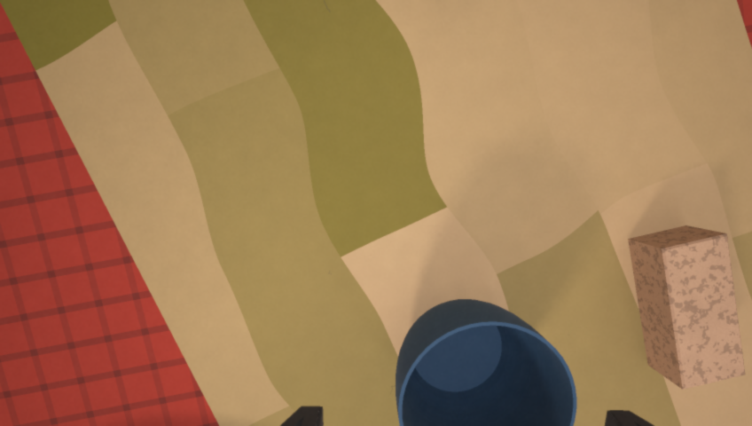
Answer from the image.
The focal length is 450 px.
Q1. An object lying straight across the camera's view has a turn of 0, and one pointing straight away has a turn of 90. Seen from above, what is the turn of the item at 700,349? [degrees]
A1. 77°

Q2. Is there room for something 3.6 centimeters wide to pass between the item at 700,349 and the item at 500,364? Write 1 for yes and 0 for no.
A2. 1

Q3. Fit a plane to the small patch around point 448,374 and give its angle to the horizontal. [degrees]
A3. 0°

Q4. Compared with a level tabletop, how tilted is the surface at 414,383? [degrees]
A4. 68°

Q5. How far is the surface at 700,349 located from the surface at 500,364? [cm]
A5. 8.1 centimeters

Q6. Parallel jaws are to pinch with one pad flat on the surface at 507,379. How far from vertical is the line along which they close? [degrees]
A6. 69°

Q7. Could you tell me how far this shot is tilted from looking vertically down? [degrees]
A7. 7°

